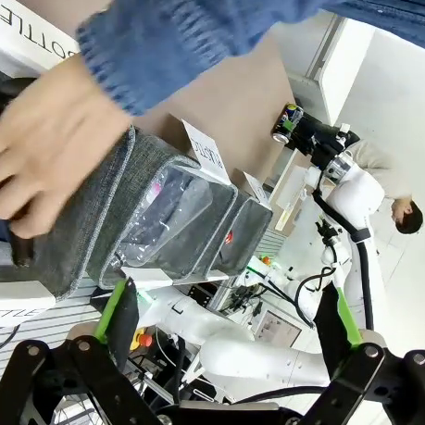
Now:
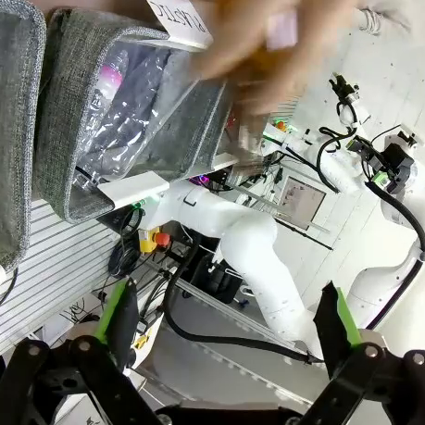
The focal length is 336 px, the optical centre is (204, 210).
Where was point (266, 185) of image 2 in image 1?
[244, 316]
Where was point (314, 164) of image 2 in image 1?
[292, 298]
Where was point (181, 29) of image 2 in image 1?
[207, 163]
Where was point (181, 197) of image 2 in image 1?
[171, 304]
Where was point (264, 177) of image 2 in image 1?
[243, 307]
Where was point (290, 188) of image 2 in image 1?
[267, 322]
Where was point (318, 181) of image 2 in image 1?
[294, 318]
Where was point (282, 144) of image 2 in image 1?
[265, 277]
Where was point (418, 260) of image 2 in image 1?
hidden
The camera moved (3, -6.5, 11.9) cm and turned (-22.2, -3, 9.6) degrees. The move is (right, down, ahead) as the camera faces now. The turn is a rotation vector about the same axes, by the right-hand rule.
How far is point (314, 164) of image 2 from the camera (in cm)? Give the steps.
Same point in image 1: (292, 298)
Lens distortion: too large to triangulate
Estimated depth ≈ 177.6 cm
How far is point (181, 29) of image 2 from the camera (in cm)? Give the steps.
Same point in image 1: (207, 163)
Lens distortion: too large to triangulate
Estimated depth ≈ 35.4 cm
